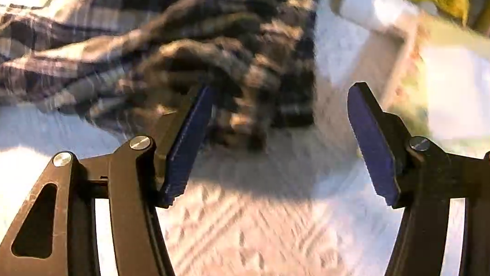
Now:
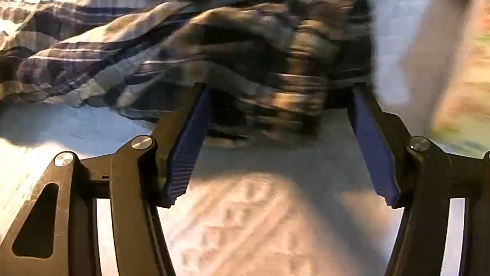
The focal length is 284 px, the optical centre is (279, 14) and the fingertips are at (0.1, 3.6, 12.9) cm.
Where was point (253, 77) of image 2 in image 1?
[210, 100]
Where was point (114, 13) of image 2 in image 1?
[89, 32]
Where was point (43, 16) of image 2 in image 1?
[19, 26]
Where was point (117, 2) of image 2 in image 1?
[92, 23]
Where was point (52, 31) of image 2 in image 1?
[27, 41]
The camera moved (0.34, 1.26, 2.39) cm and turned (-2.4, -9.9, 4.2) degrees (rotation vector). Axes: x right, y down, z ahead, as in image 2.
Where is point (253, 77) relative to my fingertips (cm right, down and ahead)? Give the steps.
Same point in image 1: (210, 100)
Lens distortion: too large to triangulate
Depth by eye ~ 11.8 cm
Right of the camera = (x - centre x) * depth / focal length = (253 - 279) * 11.8 / 284 = -1.1 cm
Down from the camera = (y - centre y) * depth / focal length = (77 - 14) * 11.8 / 284 = 2.6 cm
From the fingertips = (right, down, depth) - fingertips = (-1.1, 2.6, 11.8) - (0.1, 3.6, 12.9) = (-1.2, -1.0, -1.1) cm
Is that point where the fingertips would close? maybe
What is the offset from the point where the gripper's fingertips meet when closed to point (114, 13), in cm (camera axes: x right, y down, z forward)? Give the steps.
Same point in image 1: (89, 32)
Lens distortion: too large to triangulate
Depth by eye ~ 13.6 cm
Right of the camera ~ -9.0 cm
Down from the camera ~ -0.1 cm
From the fingertips = (right, down, depth) - fingertips = (-9.0, -0.1, 13.6) - (0.1, 3.6, 12.9) = (-9.1, -3.7, 0.7) cm
Is that point where the fingertips would close? no
